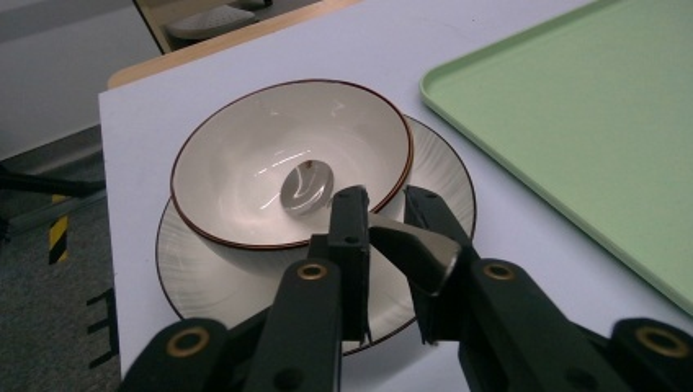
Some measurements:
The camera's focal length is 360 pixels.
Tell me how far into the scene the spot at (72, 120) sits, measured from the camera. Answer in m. 1.225 meters.
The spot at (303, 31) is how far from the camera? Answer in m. 0.407 meters.
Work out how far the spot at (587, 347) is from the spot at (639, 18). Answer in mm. 426 millimeters.
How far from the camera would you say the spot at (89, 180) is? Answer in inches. 47.6 inches.
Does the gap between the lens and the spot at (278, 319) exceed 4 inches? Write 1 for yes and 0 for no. 0
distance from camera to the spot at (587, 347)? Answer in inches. 2.0 inches.
